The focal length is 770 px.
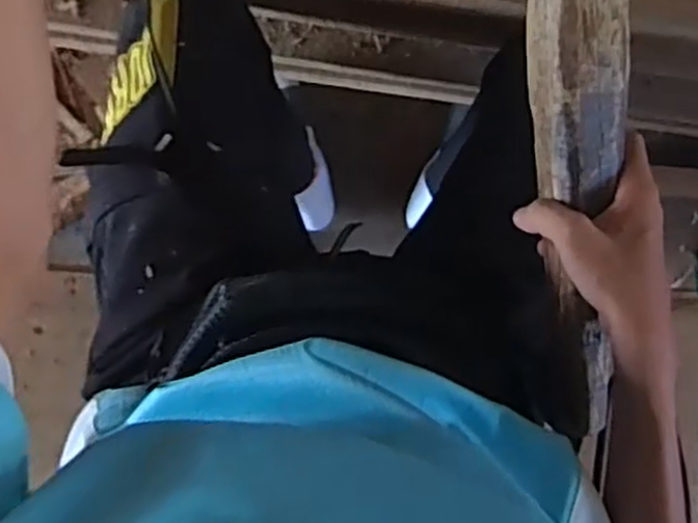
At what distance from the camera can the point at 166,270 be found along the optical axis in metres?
0.53

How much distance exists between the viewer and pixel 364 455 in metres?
0.34

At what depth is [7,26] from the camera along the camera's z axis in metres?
0.34

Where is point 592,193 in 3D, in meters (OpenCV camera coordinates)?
(0.135, -0.037, 0.408)

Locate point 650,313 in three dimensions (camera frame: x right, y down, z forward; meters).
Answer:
(0.159, 0.028, 0.390)

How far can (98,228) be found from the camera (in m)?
0.57

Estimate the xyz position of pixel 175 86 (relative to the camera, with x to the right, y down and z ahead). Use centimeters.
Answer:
(-12.1, -12.9, 57.7)

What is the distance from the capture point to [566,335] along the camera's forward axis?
449 mm

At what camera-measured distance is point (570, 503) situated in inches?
15.72

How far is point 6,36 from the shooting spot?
33.6 centimetres

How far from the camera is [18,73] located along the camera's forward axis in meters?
0.34

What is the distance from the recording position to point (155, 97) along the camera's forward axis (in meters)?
0.57
